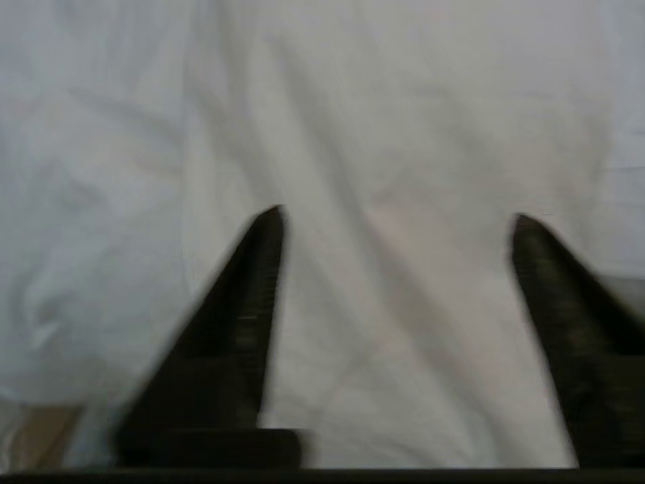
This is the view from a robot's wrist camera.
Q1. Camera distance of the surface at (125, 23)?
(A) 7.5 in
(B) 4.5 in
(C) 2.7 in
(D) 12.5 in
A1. (D)

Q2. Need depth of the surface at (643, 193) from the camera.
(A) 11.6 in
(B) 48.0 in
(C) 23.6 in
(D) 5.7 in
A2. (A)

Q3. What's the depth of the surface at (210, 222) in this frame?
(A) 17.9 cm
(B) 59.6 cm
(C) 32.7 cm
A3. (C)

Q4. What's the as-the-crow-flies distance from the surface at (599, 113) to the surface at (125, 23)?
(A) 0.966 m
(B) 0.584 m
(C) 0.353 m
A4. (C)

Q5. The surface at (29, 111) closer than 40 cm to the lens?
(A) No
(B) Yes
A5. (B)

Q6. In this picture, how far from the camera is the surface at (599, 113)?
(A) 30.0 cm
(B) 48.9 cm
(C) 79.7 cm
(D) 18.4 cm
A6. (A)

